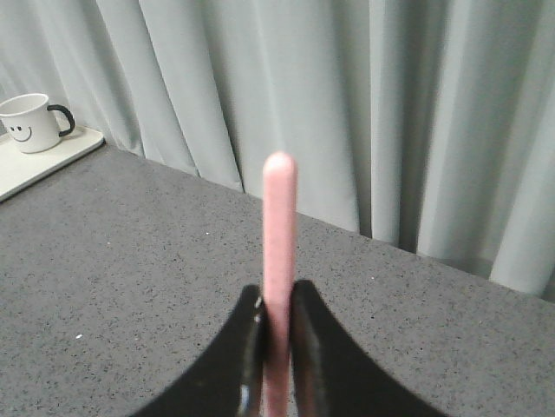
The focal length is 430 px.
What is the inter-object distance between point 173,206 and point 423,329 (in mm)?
392

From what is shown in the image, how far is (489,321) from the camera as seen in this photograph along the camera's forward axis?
44.2cm

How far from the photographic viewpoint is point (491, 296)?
0.465 m

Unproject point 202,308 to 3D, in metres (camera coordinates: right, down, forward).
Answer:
(-0.083, 0.126, 0.491)

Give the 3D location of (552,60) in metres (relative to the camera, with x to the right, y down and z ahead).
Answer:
(0.238, -0.118, 0.368)

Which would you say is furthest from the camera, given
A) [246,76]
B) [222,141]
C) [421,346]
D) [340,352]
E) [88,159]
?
[88,159]

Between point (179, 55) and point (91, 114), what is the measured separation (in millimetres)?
358

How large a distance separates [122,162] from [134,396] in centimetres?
46.3

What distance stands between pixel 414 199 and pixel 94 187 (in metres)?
0.510

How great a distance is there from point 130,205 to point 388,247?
393mm

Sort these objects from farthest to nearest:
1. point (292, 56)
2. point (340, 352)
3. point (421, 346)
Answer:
point (292, 56) > point (421, 346) > point (340, 352)

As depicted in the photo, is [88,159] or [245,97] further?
[88,159]

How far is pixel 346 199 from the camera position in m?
0.550

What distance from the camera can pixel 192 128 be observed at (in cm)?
62.3

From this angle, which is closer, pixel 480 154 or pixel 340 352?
pixel 340 352

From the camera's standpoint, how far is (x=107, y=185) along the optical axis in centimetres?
71.9

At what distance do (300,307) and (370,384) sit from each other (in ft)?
0.098

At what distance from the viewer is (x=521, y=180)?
42.6 cm

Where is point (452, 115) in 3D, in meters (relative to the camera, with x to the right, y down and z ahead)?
(0.172, -0.080, 0.418)

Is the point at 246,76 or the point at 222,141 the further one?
the point at 222,141

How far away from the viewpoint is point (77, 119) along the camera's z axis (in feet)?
2.866

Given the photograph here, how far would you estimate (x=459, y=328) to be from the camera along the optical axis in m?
0.438

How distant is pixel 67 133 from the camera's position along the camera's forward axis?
84.9 cm
